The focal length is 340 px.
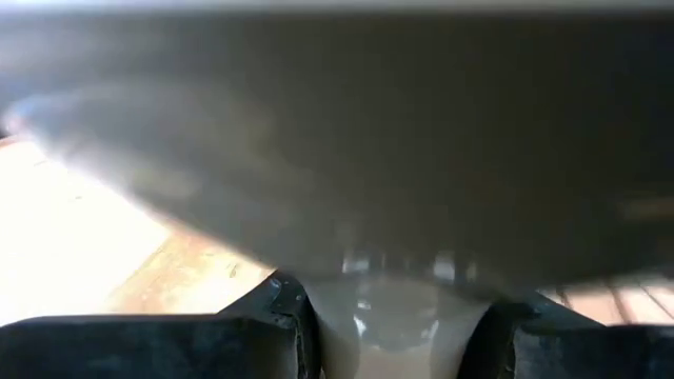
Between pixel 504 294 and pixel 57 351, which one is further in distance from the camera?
pixel 504 294

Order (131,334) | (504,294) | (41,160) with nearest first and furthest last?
(131,334)
(504,294)
(41,160)

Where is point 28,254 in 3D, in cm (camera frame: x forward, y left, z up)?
(25.5, 23.5, -4.8)

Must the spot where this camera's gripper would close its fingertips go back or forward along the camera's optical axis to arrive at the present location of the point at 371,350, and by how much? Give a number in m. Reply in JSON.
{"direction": "back", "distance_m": 0.041}

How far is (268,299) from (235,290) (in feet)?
0.620

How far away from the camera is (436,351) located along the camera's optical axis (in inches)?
2.66

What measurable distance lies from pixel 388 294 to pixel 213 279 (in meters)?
0.211

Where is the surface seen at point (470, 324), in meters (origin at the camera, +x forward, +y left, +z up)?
(0.068, -0.026, -0.027)

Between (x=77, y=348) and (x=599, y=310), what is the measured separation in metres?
0.281

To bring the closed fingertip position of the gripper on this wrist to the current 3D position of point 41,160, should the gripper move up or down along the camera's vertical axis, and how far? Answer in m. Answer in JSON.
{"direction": "up", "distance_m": 0.054}

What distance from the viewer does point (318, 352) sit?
0.259 ft

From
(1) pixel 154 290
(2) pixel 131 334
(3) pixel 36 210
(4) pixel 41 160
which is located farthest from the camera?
(4) pixel 41 160

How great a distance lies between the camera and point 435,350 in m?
0.068

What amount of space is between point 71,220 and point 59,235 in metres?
0.021

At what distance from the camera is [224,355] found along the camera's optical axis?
0.036m

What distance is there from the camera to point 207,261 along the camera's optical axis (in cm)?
26.0

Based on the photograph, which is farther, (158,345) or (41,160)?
(41,160)

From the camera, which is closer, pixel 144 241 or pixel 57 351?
pixel 57 351

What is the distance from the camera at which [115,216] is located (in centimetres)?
30.3

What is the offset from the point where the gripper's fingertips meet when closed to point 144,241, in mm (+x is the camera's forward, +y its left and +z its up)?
(166, 169, -22)

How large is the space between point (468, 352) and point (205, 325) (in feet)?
0.191

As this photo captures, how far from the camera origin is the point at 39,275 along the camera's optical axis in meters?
0.238

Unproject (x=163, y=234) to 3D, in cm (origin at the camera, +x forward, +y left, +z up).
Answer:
(28.4, 14.7, -3.6)

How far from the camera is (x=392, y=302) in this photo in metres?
0.066

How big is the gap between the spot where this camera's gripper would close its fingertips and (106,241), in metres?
0.258

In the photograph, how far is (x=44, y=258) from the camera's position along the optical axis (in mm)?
252
